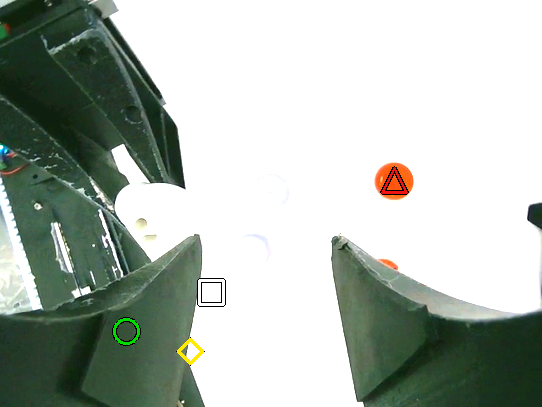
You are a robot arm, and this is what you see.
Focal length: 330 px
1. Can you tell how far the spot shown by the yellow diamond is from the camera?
42.4 cm
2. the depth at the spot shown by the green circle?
7.1 cm
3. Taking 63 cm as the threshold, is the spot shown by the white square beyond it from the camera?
no
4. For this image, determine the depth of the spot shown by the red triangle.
42.2 cm
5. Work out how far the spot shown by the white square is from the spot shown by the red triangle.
27.7 cm
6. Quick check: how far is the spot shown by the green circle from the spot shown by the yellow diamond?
39.5 cm
